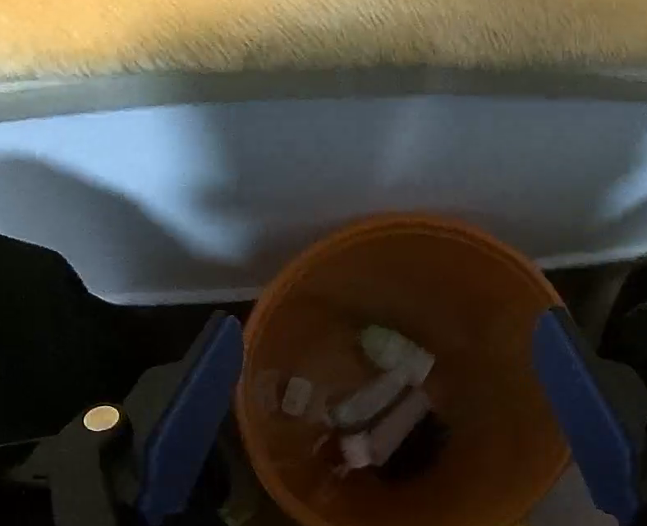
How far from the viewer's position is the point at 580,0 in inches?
5.71

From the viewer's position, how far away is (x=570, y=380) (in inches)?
3.58

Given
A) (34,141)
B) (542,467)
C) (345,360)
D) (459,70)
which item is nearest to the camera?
(459,70)

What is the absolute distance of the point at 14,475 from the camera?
70mm

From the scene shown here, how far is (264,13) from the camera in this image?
142 mm

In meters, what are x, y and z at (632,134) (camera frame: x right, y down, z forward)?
(0.202, -0.081, 0.279)

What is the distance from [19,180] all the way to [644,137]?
0.409 meters

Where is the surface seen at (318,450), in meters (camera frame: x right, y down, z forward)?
(-0.009, 0.201, 0.514)

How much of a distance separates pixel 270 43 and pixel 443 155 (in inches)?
6.70

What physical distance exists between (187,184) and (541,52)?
8.48 inches

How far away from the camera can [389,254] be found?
396 mm

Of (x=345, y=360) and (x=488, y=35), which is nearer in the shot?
(x=488, y=35)

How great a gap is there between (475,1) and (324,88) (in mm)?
63

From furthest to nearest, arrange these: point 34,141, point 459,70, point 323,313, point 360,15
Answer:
point 323,313 → point 34,141 → point 459,70 → point 360,15

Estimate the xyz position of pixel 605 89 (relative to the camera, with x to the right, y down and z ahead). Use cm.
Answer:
(12.4, -7.5, 18.8)

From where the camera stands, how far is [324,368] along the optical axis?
538 millimetres

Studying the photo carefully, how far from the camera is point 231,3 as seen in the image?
138mm

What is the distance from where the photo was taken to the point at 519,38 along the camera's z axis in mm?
157

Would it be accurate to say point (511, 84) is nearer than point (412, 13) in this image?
No

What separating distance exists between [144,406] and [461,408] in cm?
48.0

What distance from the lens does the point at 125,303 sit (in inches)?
19.04

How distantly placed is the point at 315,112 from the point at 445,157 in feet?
0.312
